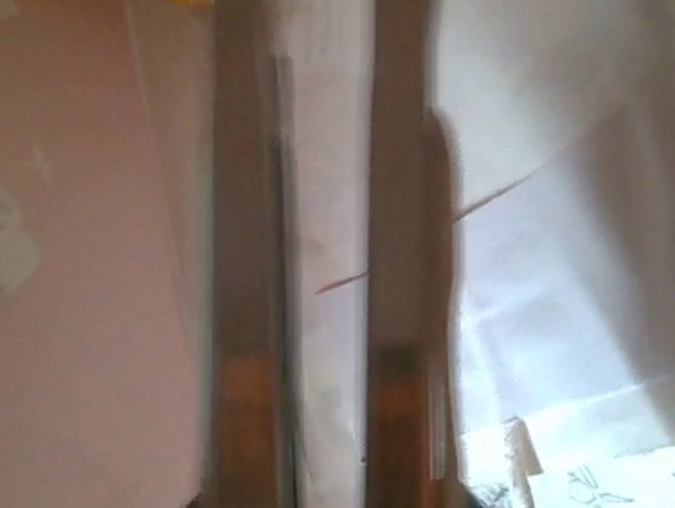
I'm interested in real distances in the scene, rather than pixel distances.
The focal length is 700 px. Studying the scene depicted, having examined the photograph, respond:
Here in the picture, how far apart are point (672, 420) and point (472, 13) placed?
119 mm

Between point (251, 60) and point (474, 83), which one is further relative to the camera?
point (474, 83)

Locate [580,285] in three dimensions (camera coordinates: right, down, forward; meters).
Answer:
(0.065, 0.009, 0.190)

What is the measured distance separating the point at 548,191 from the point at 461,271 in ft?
0.121

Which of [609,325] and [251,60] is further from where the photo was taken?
[609,325]

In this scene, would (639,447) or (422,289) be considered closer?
(422,289)

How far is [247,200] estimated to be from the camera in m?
0.086

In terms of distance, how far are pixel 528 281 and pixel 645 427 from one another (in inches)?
1.97

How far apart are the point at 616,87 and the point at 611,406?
0.282 feet

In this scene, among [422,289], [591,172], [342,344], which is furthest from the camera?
[342,344]

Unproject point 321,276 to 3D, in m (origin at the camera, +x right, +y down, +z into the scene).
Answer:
(-0.006, 0.008, 0.245)

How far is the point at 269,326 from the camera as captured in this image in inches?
3.23

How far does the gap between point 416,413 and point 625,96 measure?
121 millimetres

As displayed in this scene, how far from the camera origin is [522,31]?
0.587 ft

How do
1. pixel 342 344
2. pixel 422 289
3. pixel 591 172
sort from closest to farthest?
pixel 422 289 → pixel 591 172 → pixel 342 344

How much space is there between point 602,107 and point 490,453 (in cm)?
11.3

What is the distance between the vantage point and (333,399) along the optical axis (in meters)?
0.260

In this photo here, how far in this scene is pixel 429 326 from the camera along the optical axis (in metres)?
0.082

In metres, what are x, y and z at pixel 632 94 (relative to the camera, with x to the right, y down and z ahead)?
(0.069, -0.037, 0.168)

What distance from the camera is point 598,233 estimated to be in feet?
0.599

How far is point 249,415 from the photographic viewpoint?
0.261 feet

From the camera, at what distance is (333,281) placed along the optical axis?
243 millimetres

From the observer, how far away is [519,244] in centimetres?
19.7
